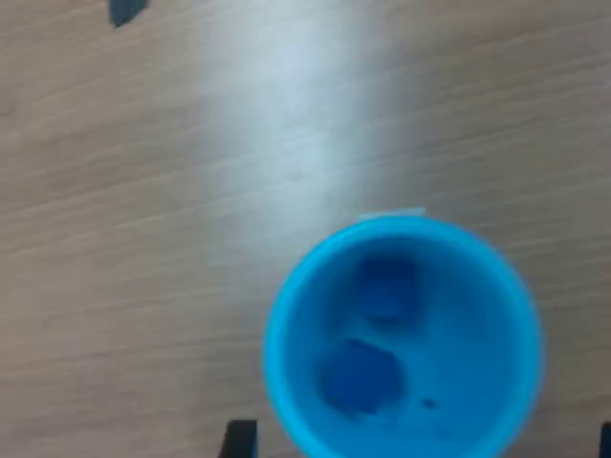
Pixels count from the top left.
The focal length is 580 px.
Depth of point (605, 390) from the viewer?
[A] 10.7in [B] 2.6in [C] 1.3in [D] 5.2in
[A] 10.7in
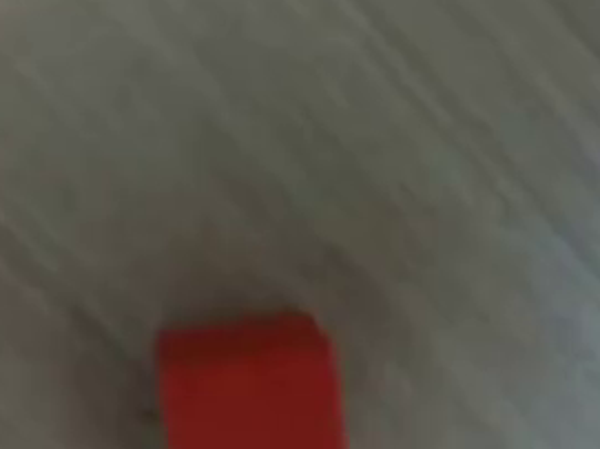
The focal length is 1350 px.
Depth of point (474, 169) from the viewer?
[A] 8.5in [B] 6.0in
[A] 8.5in
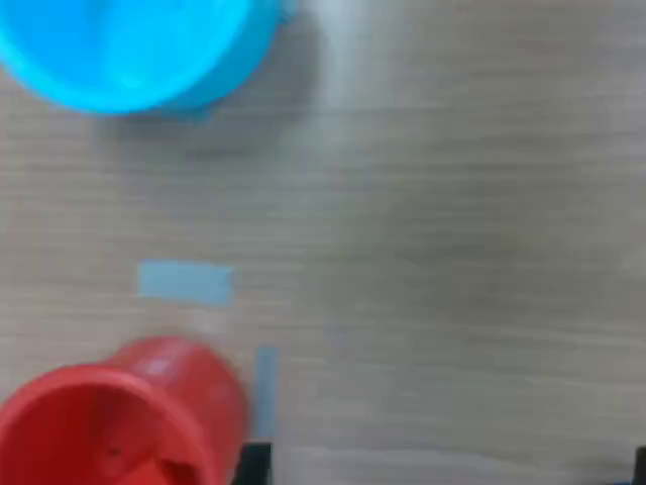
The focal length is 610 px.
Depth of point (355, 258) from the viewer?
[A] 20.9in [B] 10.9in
[B] 10.9in
